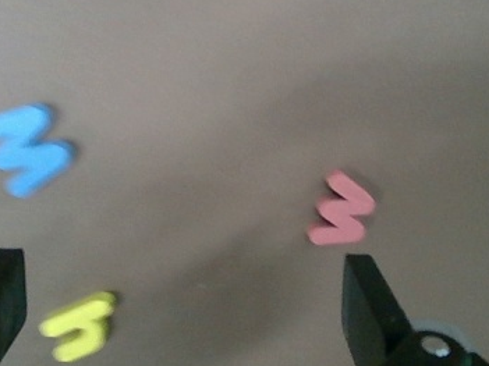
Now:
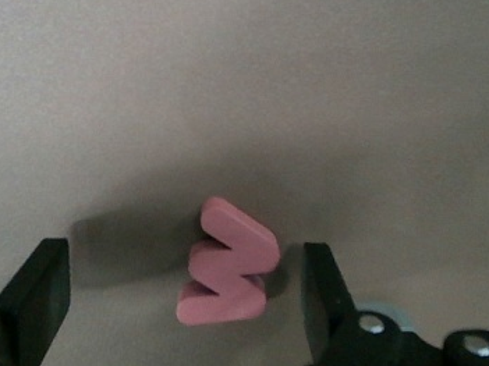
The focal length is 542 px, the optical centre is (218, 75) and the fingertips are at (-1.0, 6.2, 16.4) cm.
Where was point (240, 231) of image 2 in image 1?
[351, 188]
